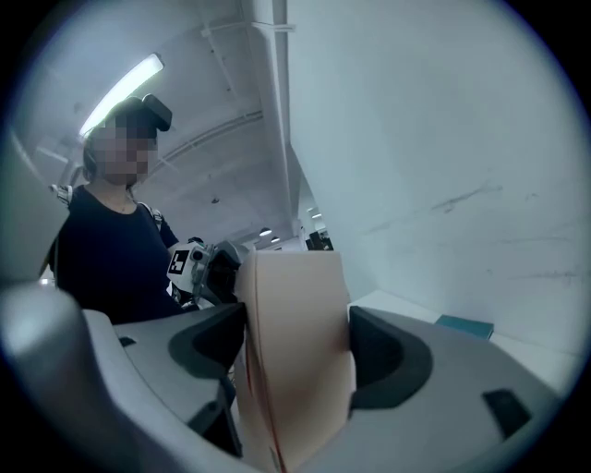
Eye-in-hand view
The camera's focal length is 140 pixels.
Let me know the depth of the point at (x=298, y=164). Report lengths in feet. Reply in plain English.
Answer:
The camera is separated from the point at (x=298, y=164) by 6 ft.
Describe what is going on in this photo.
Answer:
A gripper holds a pale peach-coloured object between its two jaws, next to a white wall with some dark scuff marks. On the left, a person in a dark top with a device strapped to their head stands near another piece of grey and black equipment. The room has a pale ceiling with lights and pipes.
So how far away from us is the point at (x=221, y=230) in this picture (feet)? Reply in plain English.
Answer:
The depth of the point at (x=221, y=230) is 20 ft.
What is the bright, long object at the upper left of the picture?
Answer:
A ceiling light.
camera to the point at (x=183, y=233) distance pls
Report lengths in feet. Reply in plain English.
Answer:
Along the camera's viewing axis, the point at (x=183, y=233) is 16 ft out.
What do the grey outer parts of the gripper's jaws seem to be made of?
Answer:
Hard plastic, by the look of it.
